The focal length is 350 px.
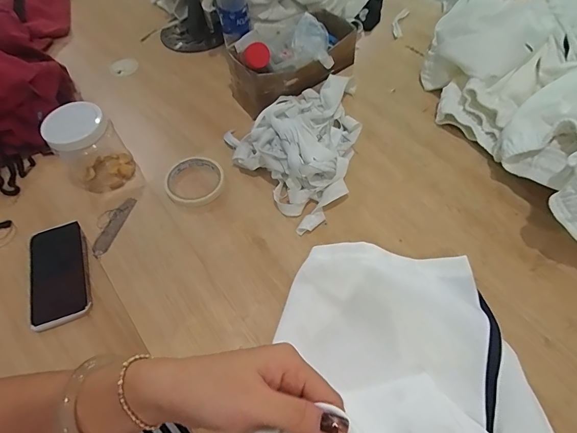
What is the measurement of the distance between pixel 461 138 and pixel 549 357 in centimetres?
34.2

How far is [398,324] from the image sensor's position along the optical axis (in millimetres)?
409

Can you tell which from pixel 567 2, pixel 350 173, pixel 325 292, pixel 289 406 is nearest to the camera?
pixel 289 406

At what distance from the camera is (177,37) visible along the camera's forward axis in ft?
2.88

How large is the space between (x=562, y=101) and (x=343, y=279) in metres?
0.39

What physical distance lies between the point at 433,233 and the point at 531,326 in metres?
0.16

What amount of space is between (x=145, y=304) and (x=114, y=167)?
0.977ft

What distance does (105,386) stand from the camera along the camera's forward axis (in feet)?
0.80

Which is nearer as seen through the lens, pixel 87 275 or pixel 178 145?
pixel 87 275

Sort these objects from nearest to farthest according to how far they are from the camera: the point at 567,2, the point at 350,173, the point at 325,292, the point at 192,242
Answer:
the point at 325,292 → the point at 192,242 → the point at 350,173 → the point at 567,2

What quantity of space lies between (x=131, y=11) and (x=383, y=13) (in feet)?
2.60

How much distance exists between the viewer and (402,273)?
42.3 centimetres

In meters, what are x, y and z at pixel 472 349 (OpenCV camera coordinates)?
(0.203, 0.146, 0.382)

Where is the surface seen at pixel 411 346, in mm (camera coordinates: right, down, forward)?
(142, 150, 399)

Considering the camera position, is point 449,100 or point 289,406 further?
point 449,100

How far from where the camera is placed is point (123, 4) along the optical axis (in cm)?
108.8

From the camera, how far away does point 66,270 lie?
503 mm

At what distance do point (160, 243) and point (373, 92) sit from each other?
1.529 ft

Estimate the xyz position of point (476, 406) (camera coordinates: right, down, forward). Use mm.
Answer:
(196, 197, 360)

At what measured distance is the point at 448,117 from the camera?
56.7 cm

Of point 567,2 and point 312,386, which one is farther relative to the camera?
point 567,2

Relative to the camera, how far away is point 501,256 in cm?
46.0

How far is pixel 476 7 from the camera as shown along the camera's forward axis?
525 mm
